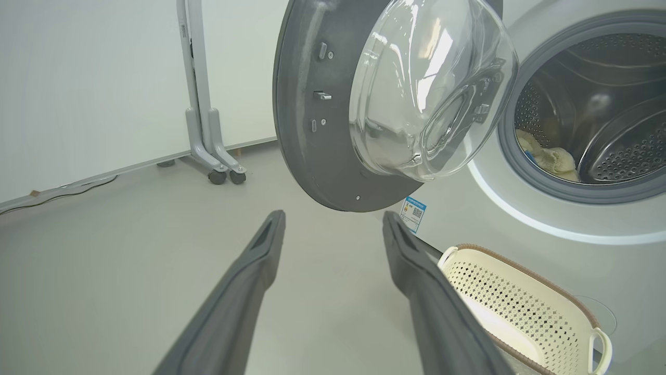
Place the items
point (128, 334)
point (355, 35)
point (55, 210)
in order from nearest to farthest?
1. point (355, 35)
2. point (128, 334)
3. point (55, 210)

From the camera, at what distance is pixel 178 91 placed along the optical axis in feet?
2.529

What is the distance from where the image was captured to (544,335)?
516 millimetres

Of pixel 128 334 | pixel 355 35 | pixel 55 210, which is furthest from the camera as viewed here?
pixel 55 210

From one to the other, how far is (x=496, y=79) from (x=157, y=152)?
3.048 feet

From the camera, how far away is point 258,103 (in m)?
0.969

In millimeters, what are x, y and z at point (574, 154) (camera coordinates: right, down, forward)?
(478, -54, 485)

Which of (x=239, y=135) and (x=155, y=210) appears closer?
(x=155, y=210)

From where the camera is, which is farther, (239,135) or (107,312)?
(239,135)

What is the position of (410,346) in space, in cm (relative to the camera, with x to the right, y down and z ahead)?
(15.3, 33.0, 50.0)

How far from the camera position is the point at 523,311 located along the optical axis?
1.821 feet

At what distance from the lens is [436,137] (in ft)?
1.160

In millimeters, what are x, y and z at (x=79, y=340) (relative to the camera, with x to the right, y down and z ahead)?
(-465, 290, 431)

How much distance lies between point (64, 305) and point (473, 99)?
33.02 inches

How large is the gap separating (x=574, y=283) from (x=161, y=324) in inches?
33.56

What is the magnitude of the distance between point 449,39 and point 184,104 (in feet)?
2.616

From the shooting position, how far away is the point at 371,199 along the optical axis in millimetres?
461

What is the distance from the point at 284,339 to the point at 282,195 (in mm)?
463

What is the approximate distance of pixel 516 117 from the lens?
1.700 ft

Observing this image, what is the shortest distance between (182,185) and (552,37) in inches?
40.32

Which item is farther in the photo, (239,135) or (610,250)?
(239,135)

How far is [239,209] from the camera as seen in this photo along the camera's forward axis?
2.556ft

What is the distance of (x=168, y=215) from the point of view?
71.9 cm
